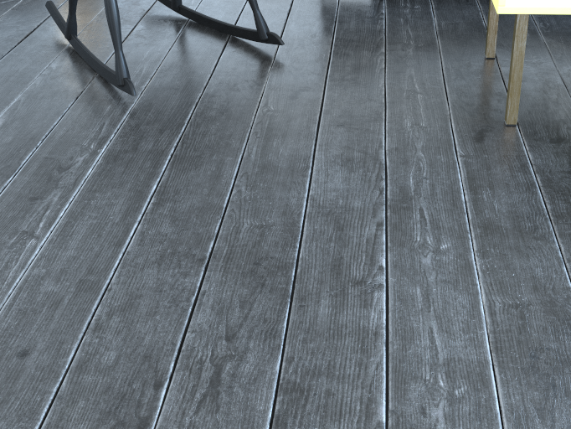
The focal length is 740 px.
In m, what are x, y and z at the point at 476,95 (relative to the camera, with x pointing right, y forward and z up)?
(0.54, 2.01, 0.33)

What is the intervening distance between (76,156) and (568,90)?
4.38 feet

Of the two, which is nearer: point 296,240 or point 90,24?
point 296,240

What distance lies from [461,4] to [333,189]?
4.21 ft

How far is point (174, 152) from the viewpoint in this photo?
1.84 metres

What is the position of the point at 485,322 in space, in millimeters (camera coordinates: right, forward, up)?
(351, 1319, -187)

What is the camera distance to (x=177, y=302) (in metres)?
1.41

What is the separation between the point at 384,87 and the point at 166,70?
0.67 metres

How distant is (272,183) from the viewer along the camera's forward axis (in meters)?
1.71

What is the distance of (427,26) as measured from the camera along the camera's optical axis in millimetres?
2438

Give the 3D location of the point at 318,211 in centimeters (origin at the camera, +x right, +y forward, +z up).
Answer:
(7, 161, 1)

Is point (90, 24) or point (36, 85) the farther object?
point (90, 24)

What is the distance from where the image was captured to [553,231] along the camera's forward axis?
152 centimetres

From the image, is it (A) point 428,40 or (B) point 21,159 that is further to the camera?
(A) point 428,40

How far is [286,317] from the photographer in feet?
4.46

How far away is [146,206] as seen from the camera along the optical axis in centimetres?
167

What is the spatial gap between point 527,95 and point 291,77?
2.23 ft

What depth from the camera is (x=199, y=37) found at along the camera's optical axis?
244cm

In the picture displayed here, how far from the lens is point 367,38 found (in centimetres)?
237

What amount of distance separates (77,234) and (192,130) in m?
0.46

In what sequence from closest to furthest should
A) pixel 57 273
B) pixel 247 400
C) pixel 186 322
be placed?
pixel 247 400
pixel 186 322
pixel 57 273

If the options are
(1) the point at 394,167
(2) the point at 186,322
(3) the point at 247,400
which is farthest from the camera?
(1) the point at 394,167

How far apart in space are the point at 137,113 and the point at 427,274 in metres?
0.97
